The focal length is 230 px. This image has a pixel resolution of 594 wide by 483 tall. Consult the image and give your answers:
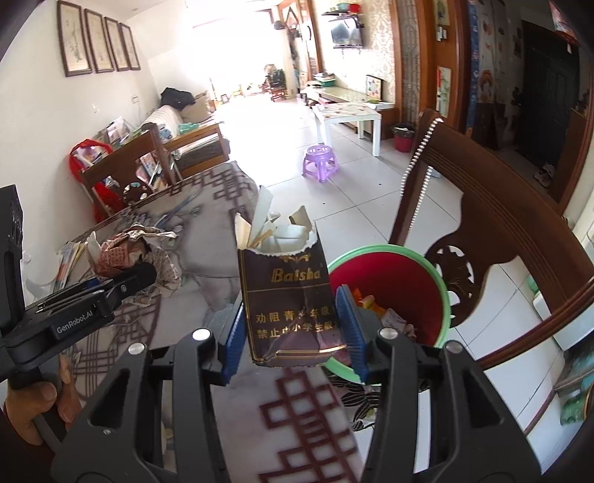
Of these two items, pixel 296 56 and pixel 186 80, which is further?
pixel 296 56

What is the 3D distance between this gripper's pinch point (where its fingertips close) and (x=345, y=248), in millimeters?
1245

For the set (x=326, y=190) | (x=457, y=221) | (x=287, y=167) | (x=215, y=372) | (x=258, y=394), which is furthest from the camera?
(x=287, y=167)

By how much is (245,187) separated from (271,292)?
0.526 m

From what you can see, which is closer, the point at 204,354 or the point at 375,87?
the point at 204,354

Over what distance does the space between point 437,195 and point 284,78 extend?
13.553ft

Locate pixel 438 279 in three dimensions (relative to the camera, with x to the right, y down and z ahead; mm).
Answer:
(239, 78, 322)

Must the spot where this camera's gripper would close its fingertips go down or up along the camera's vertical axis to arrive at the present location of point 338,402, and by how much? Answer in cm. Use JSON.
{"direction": "down", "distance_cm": 18.1}

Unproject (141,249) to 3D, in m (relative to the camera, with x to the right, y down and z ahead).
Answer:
(-0.121, 0.013, 0.152)

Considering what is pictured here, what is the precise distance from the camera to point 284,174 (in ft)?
6.689

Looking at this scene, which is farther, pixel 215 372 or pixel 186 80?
pixel 186 80

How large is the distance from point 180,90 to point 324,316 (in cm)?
391.7

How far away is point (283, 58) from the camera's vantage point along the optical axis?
12.398ft

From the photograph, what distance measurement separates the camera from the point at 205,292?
37.4cm

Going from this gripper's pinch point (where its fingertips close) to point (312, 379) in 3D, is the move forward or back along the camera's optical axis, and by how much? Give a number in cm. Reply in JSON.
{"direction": "forward", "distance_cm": 12.0}

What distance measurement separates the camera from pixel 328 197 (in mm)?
1700

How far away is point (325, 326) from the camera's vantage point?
0.099 m

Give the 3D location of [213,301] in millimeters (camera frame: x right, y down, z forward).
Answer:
(-138, 116, 358)

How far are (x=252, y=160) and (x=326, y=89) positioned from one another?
1.749 m

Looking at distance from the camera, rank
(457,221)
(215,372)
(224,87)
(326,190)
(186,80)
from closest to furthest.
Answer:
(215,372), (457,221), (326,190), (186,80), (224,87)

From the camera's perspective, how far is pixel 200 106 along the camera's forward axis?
2726mm

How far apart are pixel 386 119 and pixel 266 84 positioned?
3.325 meters

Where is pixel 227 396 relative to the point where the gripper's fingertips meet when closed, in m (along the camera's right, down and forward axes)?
(-0.093, 0.187, 0.114)

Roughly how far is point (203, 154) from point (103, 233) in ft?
5.144

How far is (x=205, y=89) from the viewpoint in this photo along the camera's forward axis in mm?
2884

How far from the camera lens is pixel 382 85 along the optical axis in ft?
6.968

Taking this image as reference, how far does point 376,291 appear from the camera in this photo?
0.457 metres
